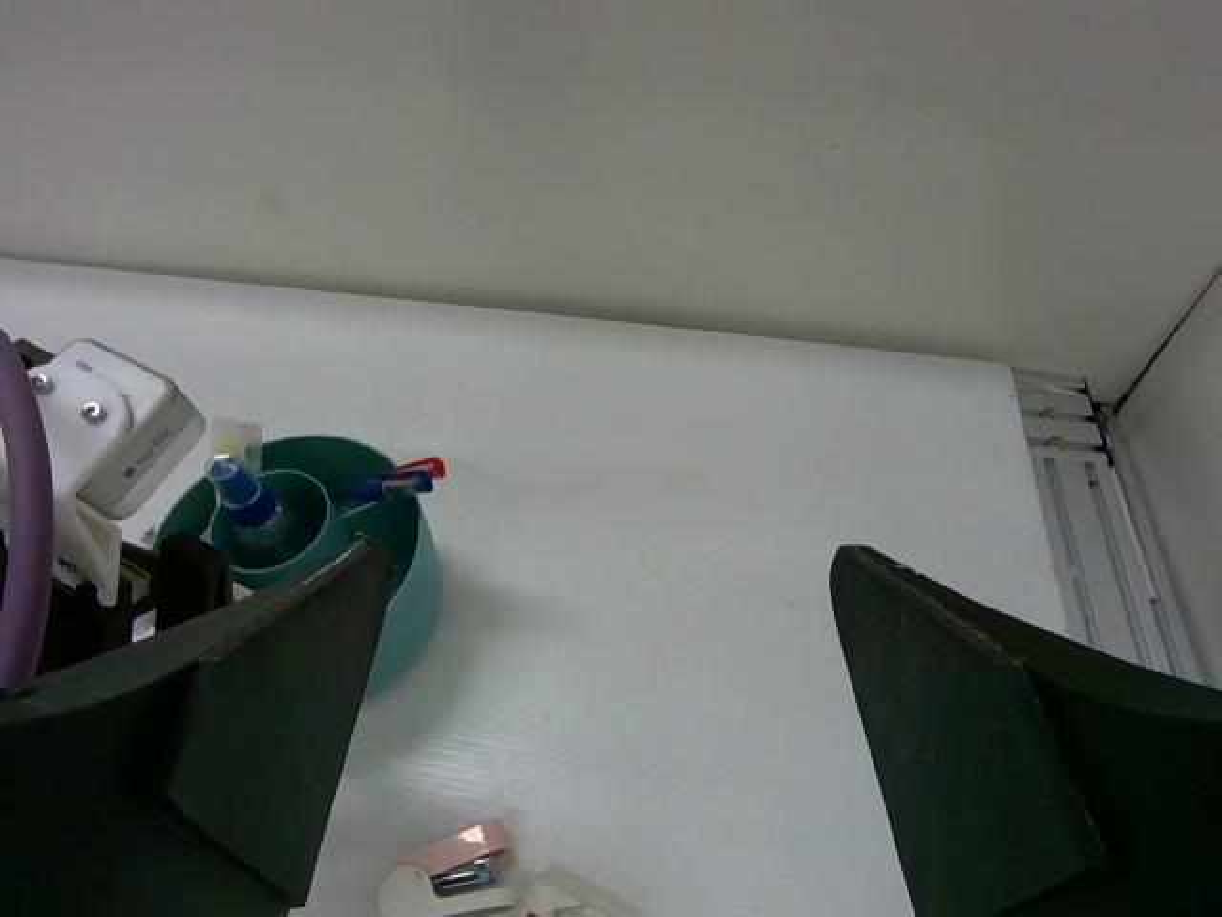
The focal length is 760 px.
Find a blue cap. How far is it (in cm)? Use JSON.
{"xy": [249, 501], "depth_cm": 37.3}
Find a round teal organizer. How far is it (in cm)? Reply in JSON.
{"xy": [329, 459], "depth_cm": 46.3}
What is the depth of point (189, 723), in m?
0.082
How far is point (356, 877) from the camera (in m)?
0.393
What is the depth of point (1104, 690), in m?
0.074
